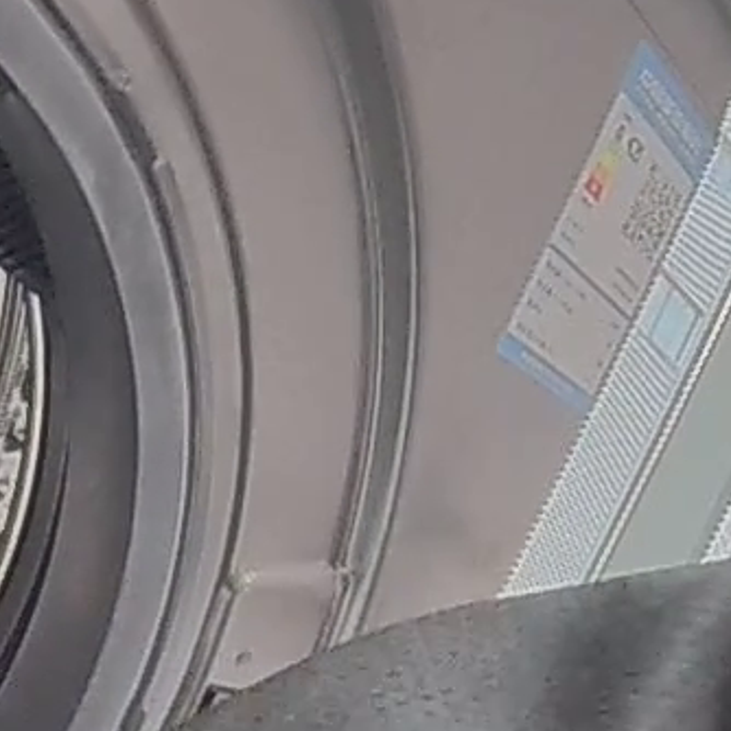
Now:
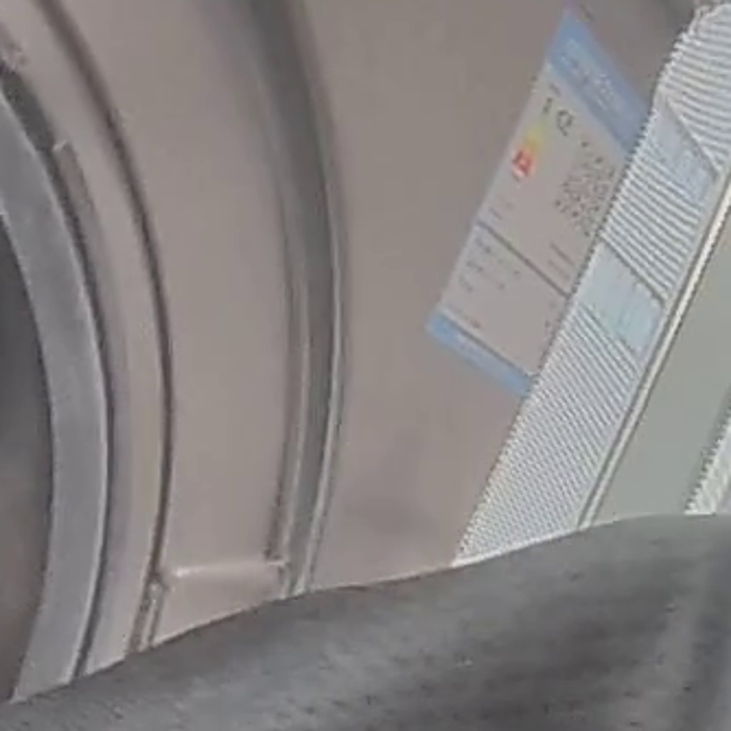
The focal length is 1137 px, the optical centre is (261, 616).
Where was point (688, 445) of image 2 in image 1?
[723, 453]
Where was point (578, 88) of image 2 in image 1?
[649, 116]
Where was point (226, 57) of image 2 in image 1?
[316, 78]
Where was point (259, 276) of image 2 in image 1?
[337, 292]
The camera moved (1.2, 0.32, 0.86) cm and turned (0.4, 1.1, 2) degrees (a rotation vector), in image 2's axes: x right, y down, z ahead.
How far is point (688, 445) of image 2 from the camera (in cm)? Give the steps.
Match in image 1: (723, 453)
Lens distortion: too large to triangulate
Depth by eye ≈ 203.5 cm
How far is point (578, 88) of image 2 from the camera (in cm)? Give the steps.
Match in image 1: (649, 116)
Lens distortion: too large to triangulate
Depth by eye ≈ 32.6 cm
